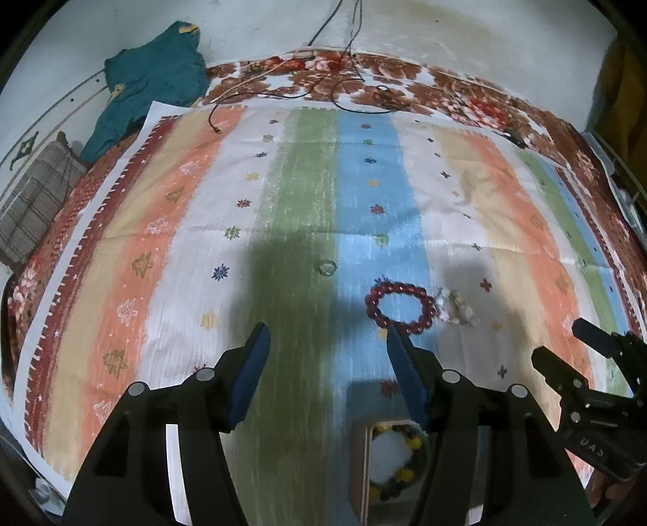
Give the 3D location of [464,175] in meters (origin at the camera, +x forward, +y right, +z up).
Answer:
(0.402, 0.263, 0.176)

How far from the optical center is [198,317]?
0.242m

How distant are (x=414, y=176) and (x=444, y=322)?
255 millimetres

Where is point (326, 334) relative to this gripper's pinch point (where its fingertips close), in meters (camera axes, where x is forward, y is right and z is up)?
(0.115, -0.001, -0.033)

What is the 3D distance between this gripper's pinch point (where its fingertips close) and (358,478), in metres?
0.128

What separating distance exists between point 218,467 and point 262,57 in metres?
0.992

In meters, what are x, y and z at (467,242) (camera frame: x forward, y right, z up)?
(0.313, 0.199, 0.035)

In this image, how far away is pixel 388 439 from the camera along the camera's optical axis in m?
0.187

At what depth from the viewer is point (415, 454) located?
0.585ft

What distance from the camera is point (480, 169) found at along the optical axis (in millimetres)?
419

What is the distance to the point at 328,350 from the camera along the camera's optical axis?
0.775 feet

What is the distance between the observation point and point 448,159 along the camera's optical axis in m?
0.427

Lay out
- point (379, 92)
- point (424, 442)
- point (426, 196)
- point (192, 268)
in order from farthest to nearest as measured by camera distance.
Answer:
1. point (379, 92)
2. point (426, 196)
3. point (192, 268)
4. point (424, 442)

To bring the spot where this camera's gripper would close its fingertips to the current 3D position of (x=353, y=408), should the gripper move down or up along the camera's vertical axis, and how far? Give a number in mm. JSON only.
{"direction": "down", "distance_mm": 99}

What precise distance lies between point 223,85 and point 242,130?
1.097 feet

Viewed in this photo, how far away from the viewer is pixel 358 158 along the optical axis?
1.319ft

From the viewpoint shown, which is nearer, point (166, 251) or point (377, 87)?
point (166, 251)

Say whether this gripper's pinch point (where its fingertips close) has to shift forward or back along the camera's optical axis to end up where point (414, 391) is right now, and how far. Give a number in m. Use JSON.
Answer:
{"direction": "back", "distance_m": 0.050}

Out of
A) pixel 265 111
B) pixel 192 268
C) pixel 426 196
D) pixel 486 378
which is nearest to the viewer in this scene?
pixel 486 378

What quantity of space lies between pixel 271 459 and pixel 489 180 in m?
0.563

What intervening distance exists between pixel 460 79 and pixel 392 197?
2.415ft

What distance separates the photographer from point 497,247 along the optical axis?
0.311 meters

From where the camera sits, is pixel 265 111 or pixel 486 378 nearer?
pixel 486 378

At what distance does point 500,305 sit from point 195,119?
0.723 meters

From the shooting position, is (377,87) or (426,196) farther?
(377,87)

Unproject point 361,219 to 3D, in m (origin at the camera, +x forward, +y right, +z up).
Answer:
(0.329, 0.045, 0.063)

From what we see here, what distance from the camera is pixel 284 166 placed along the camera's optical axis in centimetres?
38.2
